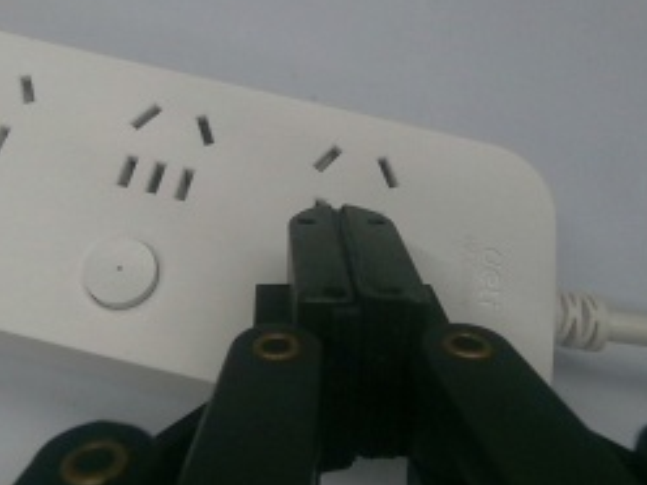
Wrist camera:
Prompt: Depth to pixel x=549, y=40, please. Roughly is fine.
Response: Approx. 0.19 meters

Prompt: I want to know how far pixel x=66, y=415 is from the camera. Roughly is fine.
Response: Approx. 0.13 meters

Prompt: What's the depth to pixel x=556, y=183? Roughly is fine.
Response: Approx. 0.17 meters

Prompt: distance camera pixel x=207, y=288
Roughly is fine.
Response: Approx. 0.11 meters

